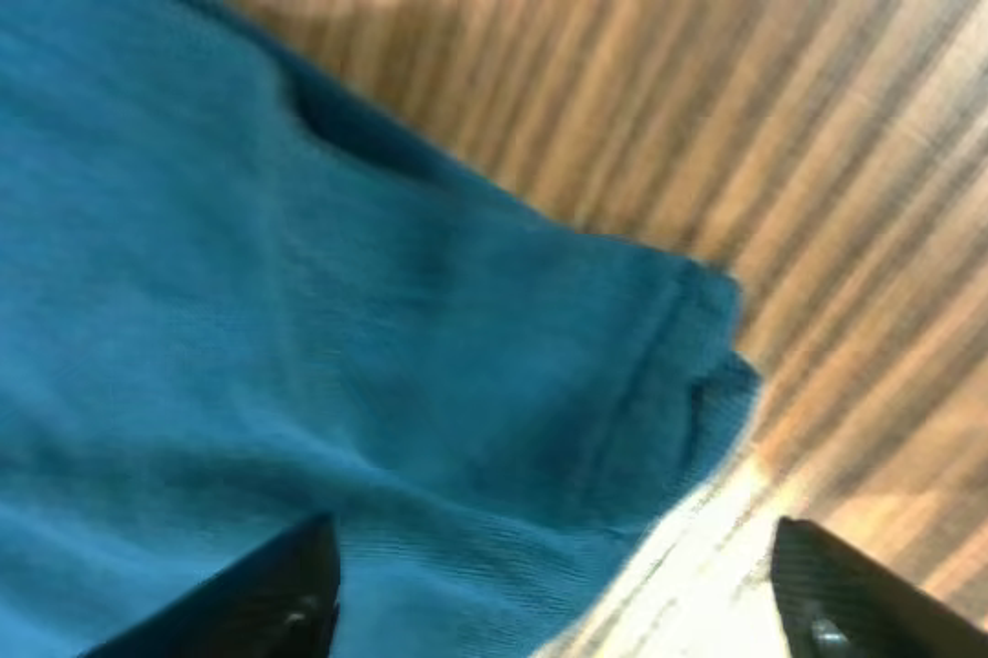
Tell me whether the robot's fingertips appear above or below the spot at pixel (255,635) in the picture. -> Above.
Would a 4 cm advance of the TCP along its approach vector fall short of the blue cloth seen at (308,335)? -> No.
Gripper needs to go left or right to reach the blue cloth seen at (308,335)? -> Left.
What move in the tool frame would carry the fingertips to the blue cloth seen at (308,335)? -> 4.7 cm left, 2.5 cm up, 2.4 cm forward.
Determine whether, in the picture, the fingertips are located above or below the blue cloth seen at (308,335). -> Below.
